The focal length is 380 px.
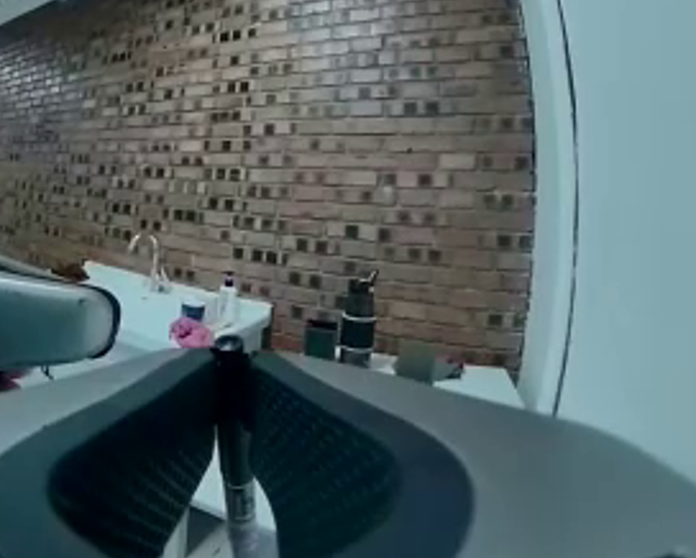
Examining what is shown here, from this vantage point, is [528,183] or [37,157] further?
[37,157]

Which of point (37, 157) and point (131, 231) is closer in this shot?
point (131, 231)

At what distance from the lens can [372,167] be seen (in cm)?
128.0

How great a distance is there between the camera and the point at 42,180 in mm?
1727

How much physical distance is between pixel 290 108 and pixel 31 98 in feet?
6.047

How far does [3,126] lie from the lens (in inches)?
71.18

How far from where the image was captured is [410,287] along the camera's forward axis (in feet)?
4.292

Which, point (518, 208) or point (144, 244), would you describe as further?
point (144, 244)

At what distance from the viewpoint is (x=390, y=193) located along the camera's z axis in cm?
127.9

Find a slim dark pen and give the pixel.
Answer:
(236, 495)

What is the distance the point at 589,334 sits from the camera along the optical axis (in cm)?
72.2

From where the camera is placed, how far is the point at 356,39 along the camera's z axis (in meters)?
1.216

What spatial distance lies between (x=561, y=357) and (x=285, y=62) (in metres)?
1.267

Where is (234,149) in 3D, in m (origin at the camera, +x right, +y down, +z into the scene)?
(-0.433, -0.490, 1.394)

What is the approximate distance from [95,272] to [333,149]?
123.4cm

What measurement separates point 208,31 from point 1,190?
1.853 meters

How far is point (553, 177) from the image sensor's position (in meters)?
0.953

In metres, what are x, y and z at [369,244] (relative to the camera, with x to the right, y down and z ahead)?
(0.073, -0.112, 1.320)
